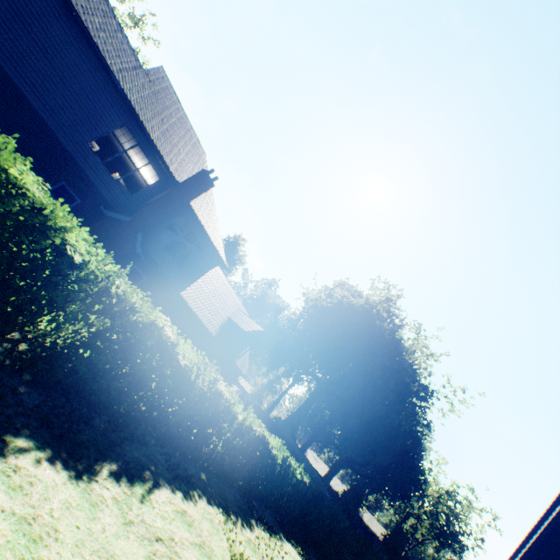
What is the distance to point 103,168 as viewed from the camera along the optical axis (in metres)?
13.2

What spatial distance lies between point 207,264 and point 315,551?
17.9m

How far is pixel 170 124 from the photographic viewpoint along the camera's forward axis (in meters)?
16.2

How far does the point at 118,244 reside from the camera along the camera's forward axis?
46.4 feet

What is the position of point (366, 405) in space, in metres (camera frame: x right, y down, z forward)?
(15.38, 22.41, 49.97)

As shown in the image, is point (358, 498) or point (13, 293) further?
point (358, 498)

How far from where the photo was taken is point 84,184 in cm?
1296

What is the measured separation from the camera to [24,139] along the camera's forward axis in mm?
11297

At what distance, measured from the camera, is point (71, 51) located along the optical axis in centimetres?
1127

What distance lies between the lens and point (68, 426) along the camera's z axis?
17.7ft

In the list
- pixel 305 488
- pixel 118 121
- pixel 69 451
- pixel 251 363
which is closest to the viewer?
pixel 69 451

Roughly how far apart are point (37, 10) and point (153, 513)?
54.9 ft

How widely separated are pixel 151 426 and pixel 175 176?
12159 mm

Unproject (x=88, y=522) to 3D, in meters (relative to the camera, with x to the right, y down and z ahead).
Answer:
(-2.91, 3.69, 4.26)

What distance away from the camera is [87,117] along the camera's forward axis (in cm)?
1224

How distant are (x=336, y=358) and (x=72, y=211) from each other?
131ft

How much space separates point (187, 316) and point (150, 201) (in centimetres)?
768

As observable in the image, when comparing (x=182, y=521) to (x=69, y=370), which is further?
(x=69, y=370)

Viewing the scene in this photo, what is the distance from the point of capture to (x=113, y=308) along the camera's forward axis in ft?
20.5

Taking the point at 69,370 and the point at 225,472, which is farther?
the point at 225,472

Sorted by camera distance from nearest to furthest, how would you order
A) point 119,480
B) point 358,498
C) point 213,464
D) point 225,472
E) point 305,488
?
1. point 119,480
2. point 213,464
3. point 225,472
4. point 305,488
5. point 358,498

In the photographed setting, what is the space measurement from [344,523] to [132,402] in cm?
1641

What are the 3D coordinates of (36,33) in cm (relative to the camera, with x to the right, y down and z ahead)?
(-919, -928, 1055)
